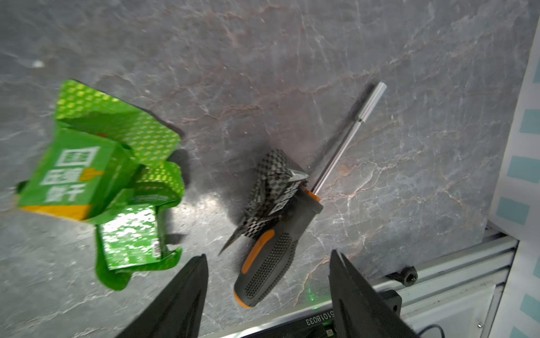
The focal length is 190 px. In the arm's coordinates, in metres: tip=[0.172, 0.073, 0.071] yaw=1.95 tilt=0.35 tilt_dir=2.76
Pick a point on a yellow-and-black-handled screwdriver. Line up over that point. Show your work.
Yellow-and-black-handled screwdriver: at (270, 257)
Going straight down, the gripper lands at: (251, 223)
Error right in the picture ~ 0.013 m
Error up in the picture ~ -0.024 m
Picture right, in the arm's axes = (cos(yaw), sin(yaw)) = (cos(1.95), sin(1.95)) = (-0.370, 0.929)
Picture up, in the arm's axes = (-sin(yaw), cos(yaw)) = (-0.929, -0.370)
Move = error right * picture right + error up * picture up = 0.013 * (-0.370, 0.929) + (-0.024) * (-0.929, -0.370) = (0.017, 0.021) m
New position = tip + move = (0.172, 0.073) + (0.017, 0.021) = (0.189, 0.094) m
Length of the move = sqrt(0.017**2 + 0.021**2) = 0.027 m
Lined up already (within 0.02 m)? 0.027 >= 0.02, so no
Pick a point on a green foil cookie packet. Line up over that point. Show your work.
Green foil cookie packet: at (105, 180)
Going straight down, the gripper lands at: (251, 223)
Error right in the picture ~ -0.080 m
Error up in the picture ~ 0.040 m
Picture right, in the arm's axes = (cos(yaw), sin(yaw)) = (cos(1.95), sin(1.95)) = (-0.370, 0.929)
Picture up, in the arm's axes = (-sin(yaw), cos(yaw)) = (-0.929, -0.370)
Move = error right * picture right + error up * picture up = -0.080 * (-0.370, 0.929) + 0.040 * (-0.929, -0.370) = (-0.008, -0.089) m
New position = tip + move = (0.172, 0.073) + (-0.008, -0.089) = (0.164, -0.016) m
Length of the move = sqrt((-0.008)**2 + (-0.089)**2) = 0.089 m
Lined up already (within 0.02 m)? 0.089 >= 0.02, so no
